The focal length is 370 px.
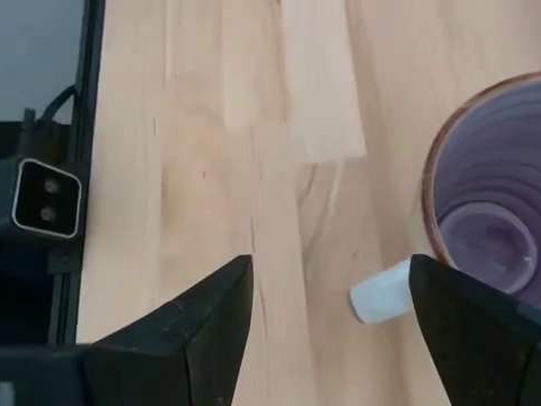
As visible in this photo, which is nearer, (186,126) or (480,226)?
(480,226)

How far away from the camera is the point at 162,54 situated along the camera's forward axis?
0.271 m

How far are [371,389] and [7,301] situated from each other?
0.229m

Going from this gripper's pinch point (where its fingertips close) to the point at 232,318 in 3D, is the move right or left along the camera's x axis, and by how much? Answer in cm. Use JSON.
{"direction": "left", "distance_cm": 2.8}

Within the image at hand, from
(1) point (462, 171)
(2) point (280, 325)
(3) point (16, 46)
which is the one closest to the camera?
(1) point (462, 171)

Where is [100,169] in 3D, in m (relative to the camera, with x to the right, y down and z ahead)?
(-0.113, -0.022, 0.256)

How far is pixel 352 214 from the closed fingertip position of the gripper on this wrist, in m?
0.104

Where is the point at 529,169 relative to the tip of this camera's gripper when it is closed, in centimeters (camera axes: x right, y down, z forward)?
(8.8, -3.3, 3.5)

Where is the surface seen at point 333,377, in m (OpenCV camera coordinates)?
(0.033, 0.091, 0.187)

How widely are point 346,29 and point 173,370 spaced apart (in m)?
0.243

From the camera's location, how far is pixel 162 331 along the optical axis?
0.206ft

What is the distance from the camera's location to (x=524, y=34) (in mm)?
212

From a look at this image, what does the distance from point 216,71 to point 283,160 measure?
84 millimetres

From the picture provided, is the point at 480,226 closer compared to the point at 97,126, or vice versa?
the point at 480,226

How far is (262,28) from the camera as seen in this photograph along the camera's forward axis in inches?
10.14

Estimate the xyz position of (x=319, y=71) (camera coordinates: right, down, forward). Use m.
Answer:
(0.032, -0.086, 0.237)

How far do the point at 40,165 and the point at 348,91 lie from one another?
19.7 cm

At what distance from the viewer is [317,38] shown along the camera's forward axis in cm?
24.5

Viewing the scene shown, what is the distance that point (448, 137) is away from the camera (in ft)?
0.344

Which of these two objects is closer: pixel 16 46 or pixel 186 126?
pixel 186 126

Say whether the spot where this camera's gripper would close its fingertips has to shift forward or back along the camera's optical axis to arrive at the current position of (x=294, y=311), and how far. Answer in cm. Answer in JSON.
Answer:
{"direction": "forward", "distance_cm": 9.3}

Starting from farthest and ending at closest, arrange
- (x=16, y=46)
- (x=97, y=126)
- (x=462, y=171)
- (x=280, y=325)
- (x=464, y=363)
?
(x=16, y=46) → (x=97, y=126) → (x=280, y=325) → (x=462, y=171) → (x=464, y=363)

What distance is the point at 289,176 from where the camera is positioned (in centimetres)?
22.3

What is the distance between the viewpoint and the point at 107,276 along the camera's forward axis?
0.233m

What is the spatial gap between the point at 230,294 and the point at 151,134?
0.199 meters

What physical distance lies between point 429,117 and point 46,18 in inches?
12.90

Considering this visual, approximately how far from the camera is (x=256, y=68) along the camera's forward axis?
250 mm
